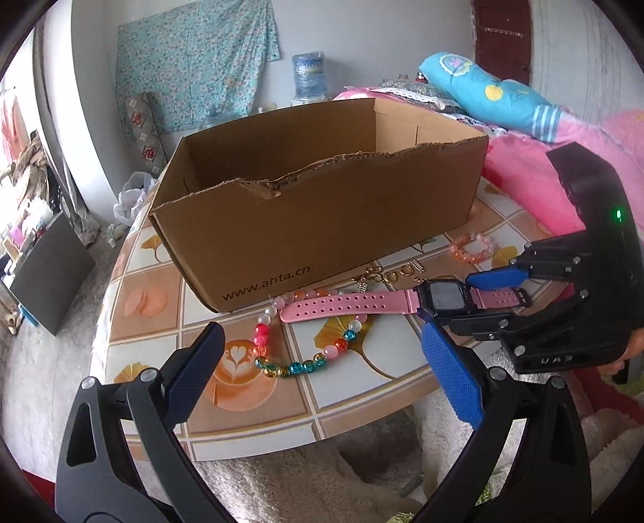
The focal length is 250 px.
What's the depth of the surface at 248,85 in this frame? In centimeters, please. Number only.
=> 156
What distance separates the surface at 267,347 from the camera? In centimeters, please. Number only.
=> 18
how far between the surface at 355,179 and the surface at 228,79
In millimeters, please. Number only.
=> 2027
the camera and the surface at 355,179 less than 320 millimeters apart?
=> yes
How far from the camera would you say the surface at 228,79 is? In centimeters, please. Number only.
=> 147
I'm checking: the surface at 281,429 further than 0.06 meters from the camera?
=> yes
